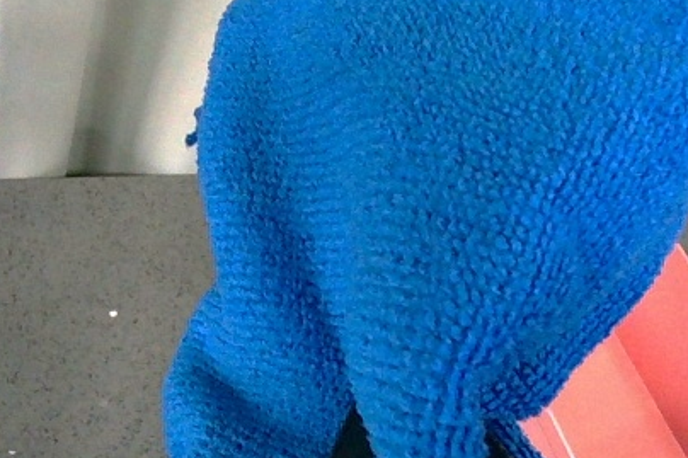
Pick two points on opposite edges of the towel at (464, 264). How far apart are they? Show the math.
Actual size ≈ 7.5 cm
Edges: (203, 197), (632, 307)
Size in the image = √((632 - 203)² + (307 - 197)²) = 443 px
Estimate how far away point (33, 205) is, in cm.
49.6
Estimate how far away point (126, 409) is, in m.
0.441
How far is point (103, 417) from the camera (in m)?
0.432
